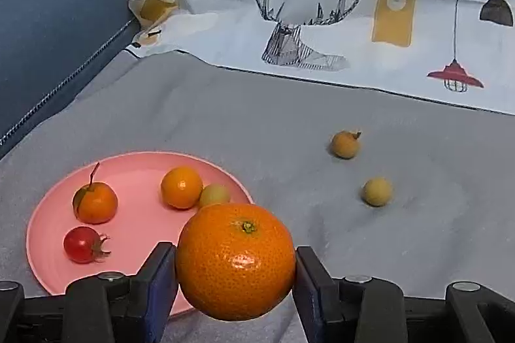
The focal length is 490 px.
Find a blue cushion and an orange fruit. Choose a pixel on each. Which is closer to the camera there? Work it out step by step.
Blue cushion: pixel (42, 21), depth ≈ 54.8 cm
Orange fruit: pixel (234, 253), depth ≈ 12.5 cm
Compare the depths: 12.5 < 54.8
Closer: orange fruit
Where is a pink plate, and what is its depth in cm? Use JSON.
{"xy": [144, 221], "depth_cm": 43.5}
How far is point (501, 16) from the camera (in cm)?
67.1
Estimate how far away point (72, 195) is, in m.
0.447
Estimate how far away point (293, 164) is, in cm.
50.8
